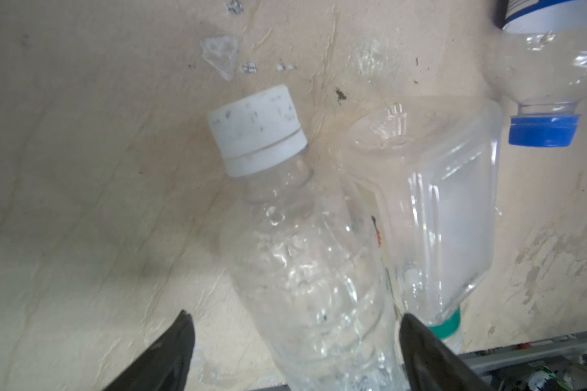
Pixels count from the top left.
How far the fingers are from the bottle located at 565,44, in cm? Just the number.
19.6
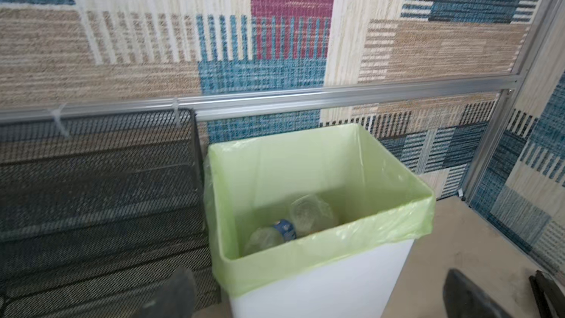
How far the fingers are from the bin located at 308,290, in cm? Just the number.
27.2
